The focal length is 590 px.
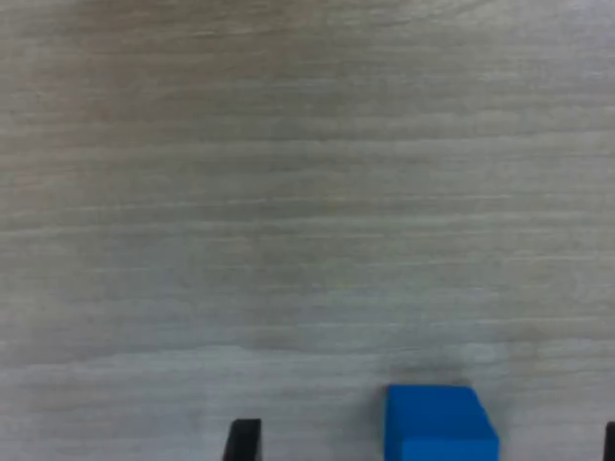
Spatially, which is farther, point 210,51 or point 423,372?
point 423,372

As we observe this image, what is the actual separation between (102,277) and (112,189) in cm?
2.5

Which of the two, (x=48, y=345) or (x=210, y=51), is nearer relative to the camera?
(x=210, y=51)

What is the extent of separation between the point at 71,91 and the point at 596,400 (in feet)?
0.561

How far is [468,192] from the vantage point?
158 mm

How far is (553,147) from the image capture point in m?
0.155

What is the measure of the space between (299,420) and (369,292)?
4.6cm

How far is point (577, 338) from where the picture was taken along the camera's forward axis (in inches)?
6.71

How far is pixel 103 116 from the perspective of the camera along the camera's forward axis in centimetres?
15.2

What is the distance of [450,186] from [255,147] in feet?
0.174

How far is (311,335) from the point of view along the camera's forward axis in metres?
0.170

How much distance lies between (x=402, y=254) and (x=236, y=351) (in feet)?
0.182

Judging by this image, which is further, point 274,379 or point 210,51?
point 274,379

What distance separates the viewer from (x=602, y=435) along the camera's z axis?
0.180 meters

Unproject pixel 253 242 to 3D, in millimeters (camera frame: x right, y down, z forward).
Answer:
(-15, 3, 162)

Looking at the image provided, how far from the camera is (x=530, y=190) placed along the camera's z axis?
0.158 metres

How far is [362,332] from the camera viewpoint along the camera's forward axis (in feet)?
0.557

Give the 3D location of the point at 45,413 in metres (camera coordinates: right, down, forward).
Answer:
(-0.078, 0.054, 0.177)

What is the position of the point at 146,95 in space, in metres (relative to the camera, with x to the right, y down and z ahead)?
(-0.041, -0.035, 0.151)

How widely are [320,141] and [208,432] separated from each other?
0.094 meters

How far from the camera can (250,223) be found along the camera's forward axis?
6.31 inches
